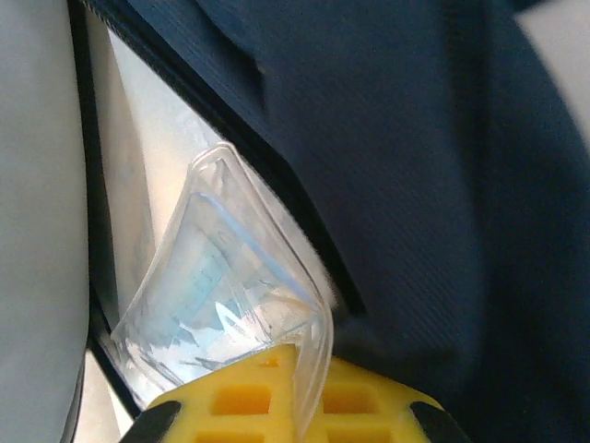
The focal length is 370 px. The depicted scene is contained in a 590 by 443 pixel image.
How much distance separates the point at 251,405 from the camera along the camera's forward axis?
0.236ft

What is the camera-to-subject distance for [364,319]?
8.0 cm

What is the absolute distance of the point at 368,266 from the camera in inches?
3.00

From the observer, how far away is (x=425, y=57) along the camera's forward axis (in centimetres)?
7.1

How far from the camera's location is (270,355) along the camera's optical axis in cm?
8.3

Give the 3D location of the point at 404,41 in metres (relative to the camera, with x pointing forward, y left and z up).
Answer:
(0.070, -0.021, 0.035)

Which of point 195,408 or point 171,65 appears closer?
point 195,408

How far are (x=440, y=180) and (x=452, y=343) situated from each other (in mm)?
33

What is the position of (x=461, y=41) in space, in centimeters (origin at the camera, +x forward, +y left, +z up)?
(7.2, -3.3, 3.6)

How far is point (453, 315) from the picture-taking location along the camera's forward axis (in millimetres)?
72

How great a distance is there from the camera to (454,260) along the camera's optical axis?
7.2cm

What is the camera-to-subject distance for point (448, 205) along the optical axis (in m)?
0.07

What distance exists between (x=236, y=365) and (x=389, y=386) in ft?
0.10

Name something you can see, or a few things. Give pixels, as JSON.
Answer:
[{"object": "clear plastic pouch", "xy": [217, 295]}]

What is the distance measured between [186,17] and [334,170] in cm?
5.0

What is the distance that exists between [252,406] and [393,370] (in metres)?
0.03
